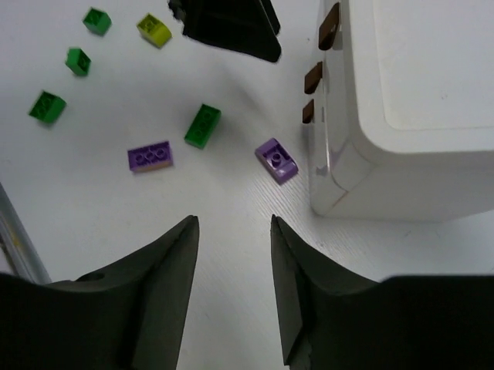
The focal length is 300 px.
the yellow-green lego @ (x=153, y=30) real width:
5 centimetres
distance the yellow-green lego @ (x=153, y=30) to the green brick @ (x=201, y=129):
20 centimetres
